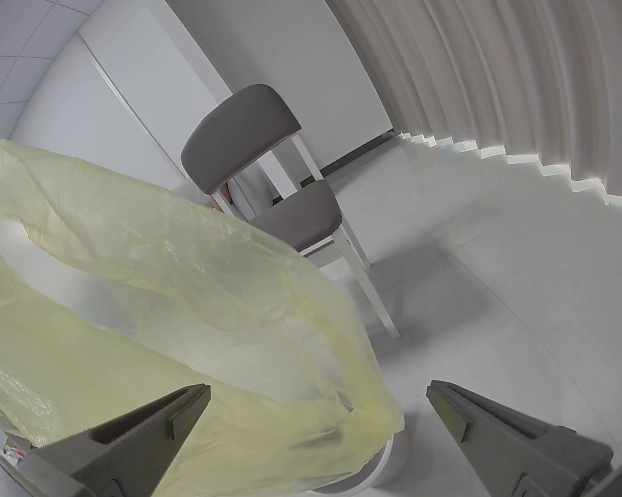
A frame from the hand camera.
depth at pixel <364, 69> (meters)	1.892
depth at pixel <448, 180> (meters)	1.147
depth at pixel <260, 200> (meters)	1.674
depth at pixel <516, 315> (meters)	0.486
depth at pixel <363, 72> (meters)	1.901
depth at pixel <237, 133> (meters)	0.679
